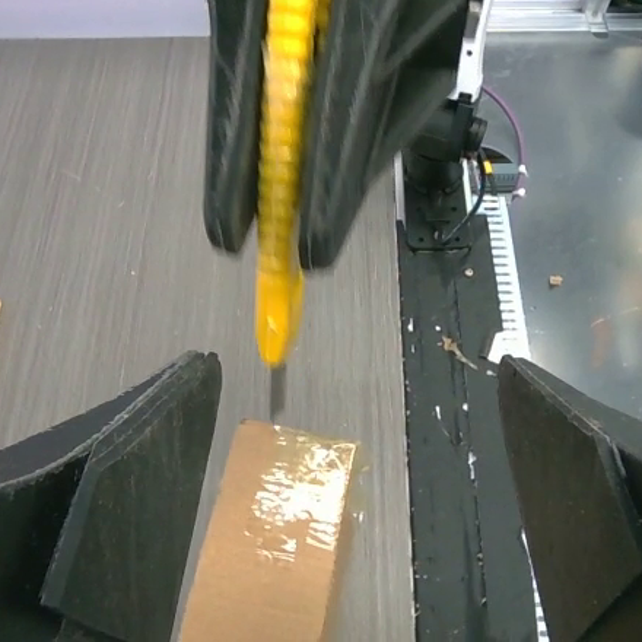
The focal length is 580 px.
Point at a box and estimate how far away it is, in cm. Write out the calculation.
Position in the image: (273, 547)
Opposite edges: (208, 529), (343, 553)
Apparent size = √((343 − 208)² + (553 − 529)²) = 137 px
True size ≈ 6.4 cm
Depth = focal length × true size ÷ apparent size = 580 × 6.4 ÷ 137 = 27.1 cm
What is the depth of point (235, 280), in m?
0.623
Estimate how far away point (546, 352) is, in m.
0.586
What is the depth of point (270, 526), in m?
0.268
